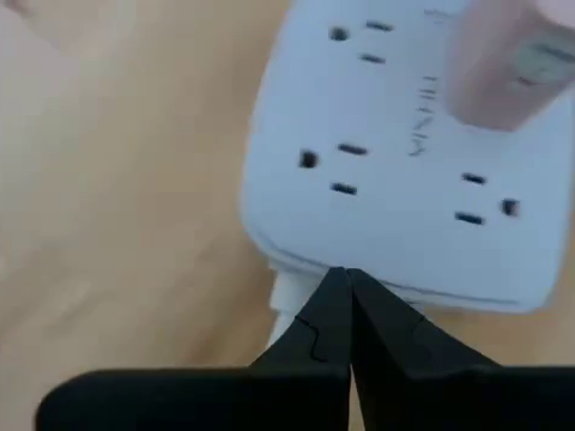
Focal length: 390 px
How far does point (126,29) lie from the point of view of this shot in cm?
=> 17.2 cm
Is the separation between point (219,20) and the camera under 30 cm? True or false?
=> true
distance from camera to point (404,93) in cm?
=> 11.2 cm
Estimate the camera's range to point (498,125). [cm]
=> 10.4 cm
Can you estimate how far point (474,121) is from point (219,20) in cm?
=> 12.2 cm
